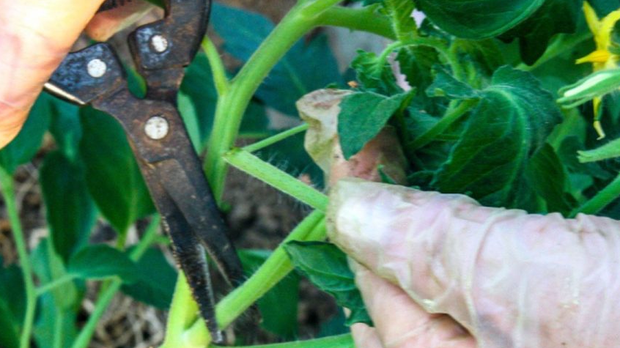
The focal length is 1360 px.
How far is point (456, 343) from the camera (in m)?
0.39
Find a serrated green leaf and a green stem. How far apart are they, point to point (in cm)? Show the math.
Serrated green leaf: pixel (500, 141), depth ≈ 38.5 cm
Green stem: pixel (273, 56), depth ≈ 45.4 cm
Offset across the image ≈ 7.4 cm
Depth offset = 45.4 - 38.5 = 6.9 cm
Straight-line distance = √(offset across the image² + depth offset²) = √(7.4² + 6.9²) = 10.1 cm
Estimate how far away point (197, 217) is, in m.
0.44
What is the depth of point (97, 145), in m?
0.56
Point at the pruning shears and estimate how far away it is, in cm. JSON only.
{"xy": [161, 115], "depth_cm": 44.0}
